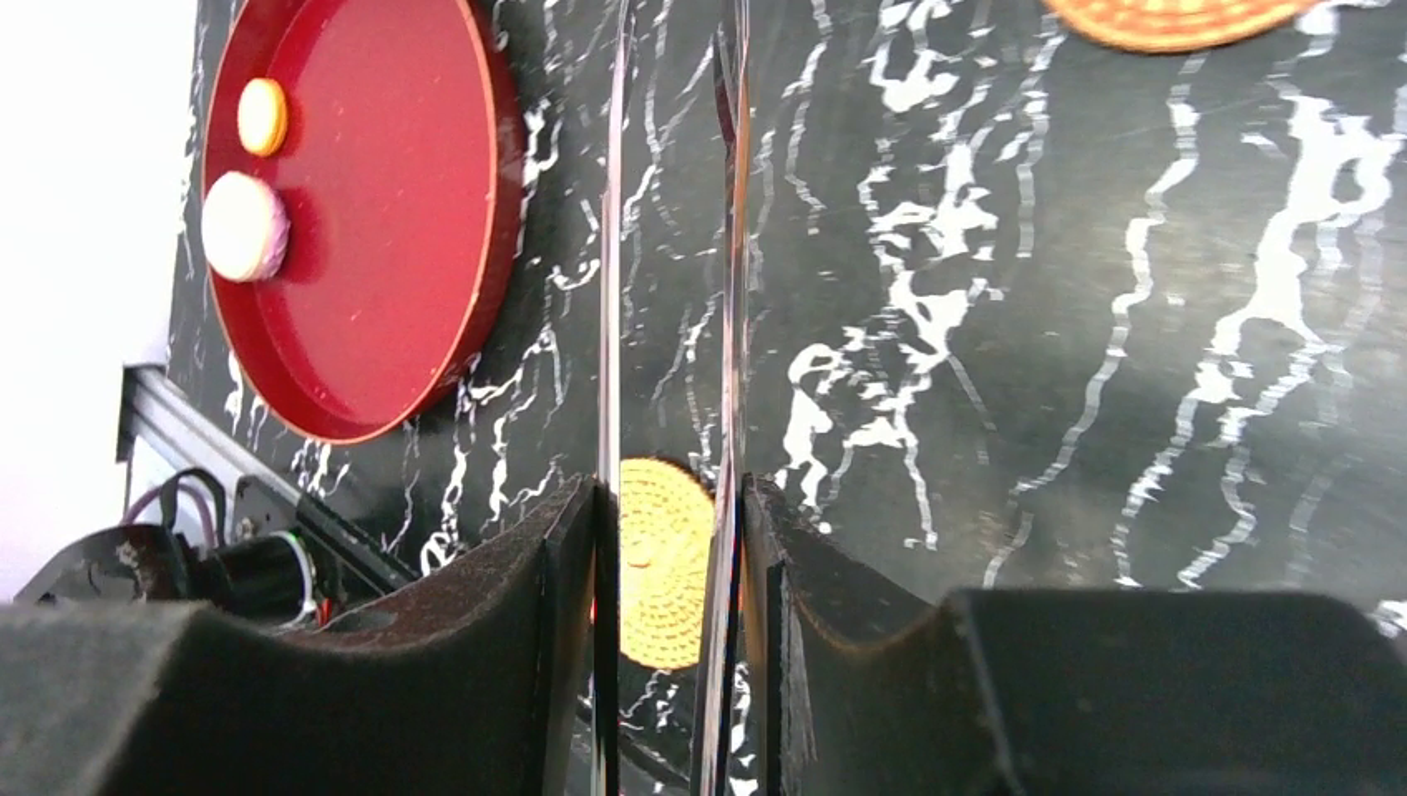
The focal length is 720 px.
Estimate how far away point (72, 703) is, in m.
0.031
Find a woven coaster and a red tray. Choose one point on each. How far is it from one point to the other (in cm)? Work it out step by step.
Woven coaster: at (666, 504), depth ≈ 32.8 cm
Red tray: at (394, 173), depth ≈ 42.4 cm
Difference in the image plane ≈ 24.7 cm
Depth difference = 42.4 - 32.8 = 9.6 cm
Total distance = √(difference in the image plane² + depth difference²) = √(24.7² + 9.6²) = 26.5 cm
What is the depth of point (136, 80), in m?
0.560
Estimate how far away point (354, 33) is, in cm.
43.6
